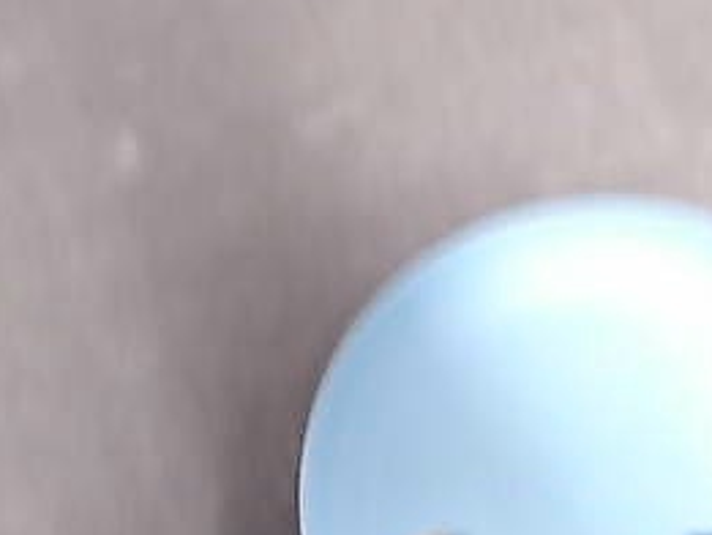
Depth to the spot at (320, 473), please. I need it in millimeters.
399
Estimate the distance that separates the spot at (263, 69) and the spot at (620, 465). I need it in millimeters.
222
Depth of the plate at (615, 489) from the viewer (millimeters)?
401
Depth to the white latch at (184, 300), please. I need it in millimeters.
Can't see any white latch
